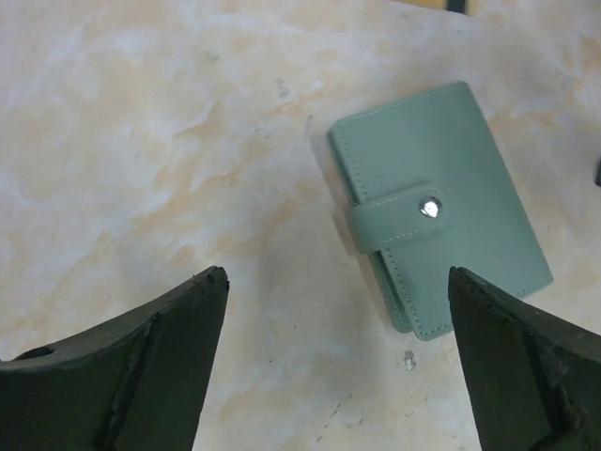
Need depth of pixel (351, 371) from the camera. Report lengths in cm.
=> 18.5 cm from the camera.
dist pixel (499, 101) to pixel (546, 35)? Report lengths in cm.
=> It comes to 5.2 cm.
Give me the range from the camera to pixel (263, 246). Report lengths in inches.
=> 7.6 in, roughly.
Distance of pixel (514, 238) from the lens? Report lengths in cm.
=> About 17.6 cm.
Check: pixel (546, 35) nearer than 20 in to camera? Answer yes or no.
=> Yes
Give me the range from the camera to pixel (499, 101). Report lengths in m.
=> Pixel (499, 101) sits about 0.207 m away.
